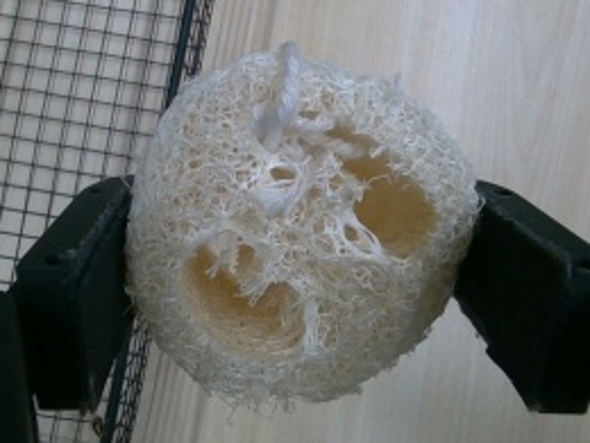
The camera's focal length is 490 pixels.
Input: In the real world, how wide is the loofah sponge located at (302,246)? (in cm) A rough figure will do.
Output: 6
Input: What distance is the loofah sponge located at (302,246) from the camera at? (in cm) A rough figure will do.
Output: 8
